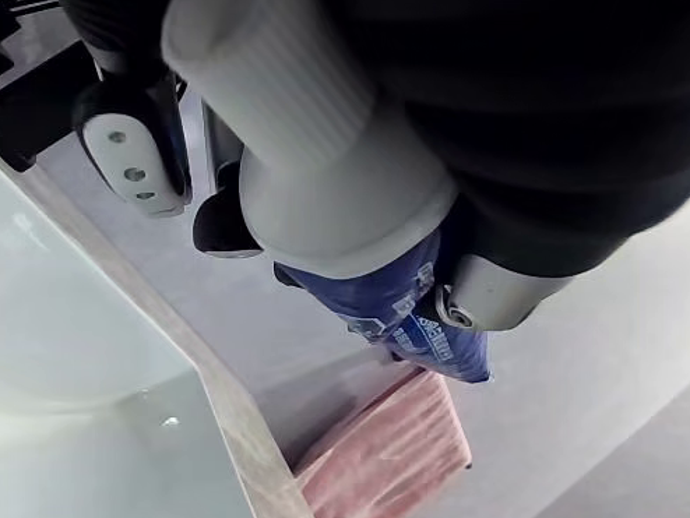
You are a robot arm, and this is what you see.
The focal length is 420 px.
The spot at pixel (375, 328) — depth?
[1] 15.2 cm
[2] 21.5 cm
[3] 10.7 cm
3
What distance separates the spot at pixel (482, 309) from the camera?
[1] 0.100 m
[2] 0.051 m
1
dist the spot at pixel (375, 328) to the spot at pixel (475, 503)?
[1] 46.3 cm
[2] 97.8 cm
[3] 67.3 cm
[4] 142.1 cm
2
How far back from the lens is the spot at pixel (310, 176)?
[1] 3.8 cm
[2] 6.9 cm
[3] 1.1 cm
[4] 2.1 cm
2
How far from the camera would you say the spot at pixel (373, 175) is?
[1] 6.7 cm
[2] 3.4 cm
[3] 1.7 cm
1
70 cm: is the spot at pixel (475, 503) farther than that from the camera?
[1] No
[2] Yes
2
